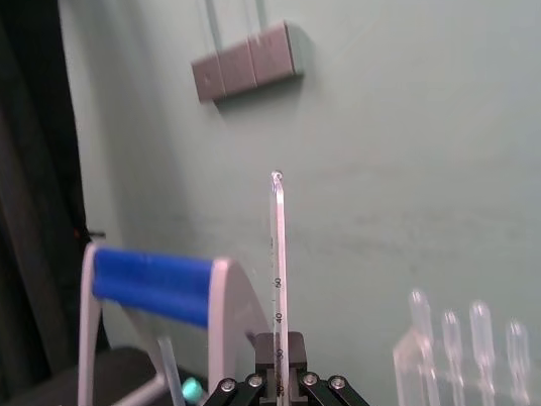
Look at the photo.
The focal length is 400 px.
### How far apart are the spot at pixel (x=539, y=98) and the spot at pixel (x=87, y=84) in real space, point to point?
~1167 mm

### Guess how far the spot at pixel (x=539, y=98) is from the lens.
~514 mm

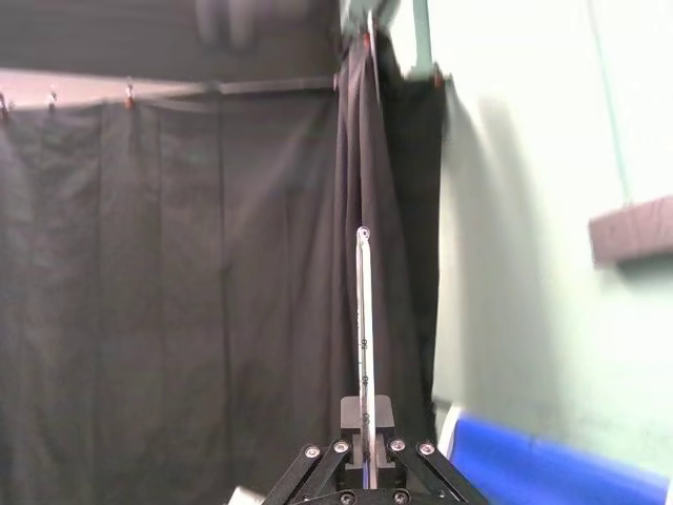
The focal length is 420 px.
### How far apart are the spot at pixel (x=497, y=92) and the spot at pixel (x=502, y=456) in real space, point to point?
~938 mm

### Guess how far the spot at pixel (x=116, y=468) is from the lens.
~1112 mm

